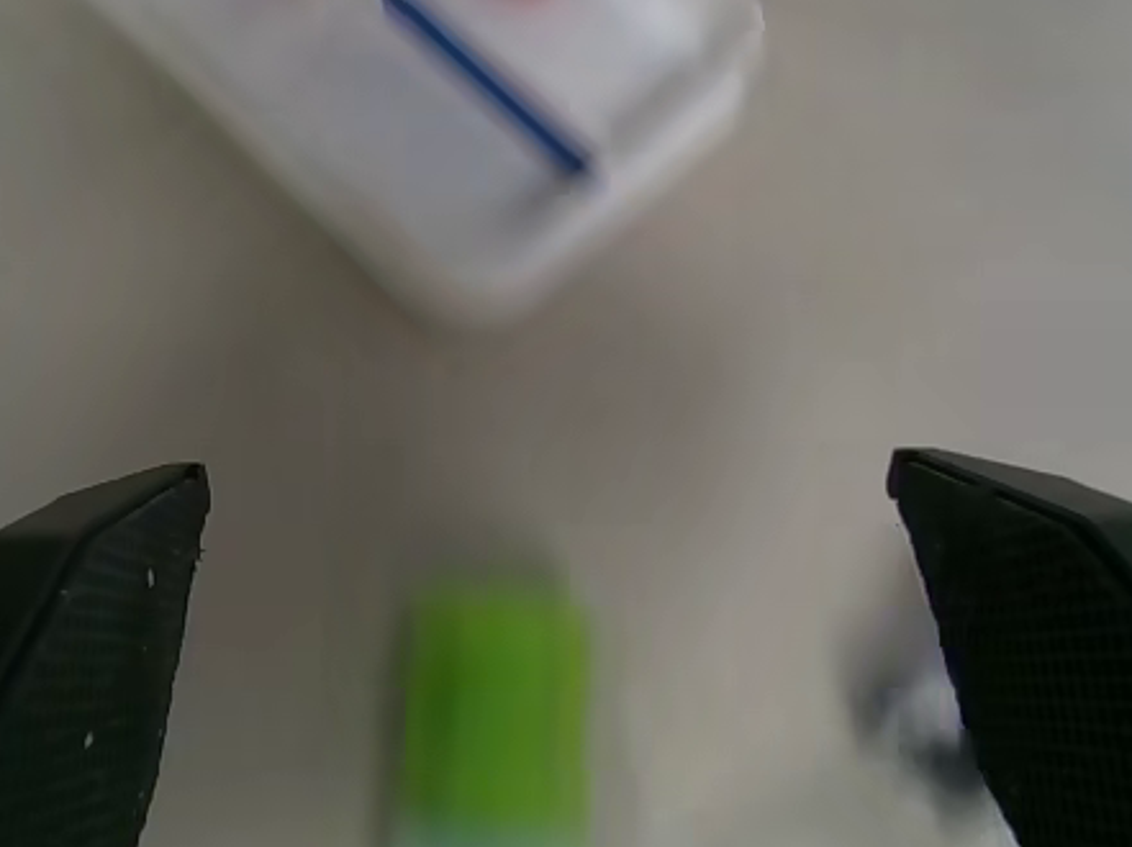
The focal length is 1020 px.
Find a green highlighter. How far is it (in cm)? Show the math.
Pixel: (491, 784)
Edges: (392, 793), (590, 803)
Apparent size = sqrt((590 - 392)^2 + (803 - 793)^2) = 198 px
Actual size: about 2.9 cm
Distance = focal length * actual size / apparent size = 1020 * 2.9 / 198 = 14.9 cm
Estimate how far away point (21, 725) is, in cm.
6.1
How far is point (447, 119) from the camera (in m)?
0.19
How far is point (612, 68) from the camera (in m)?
0.20
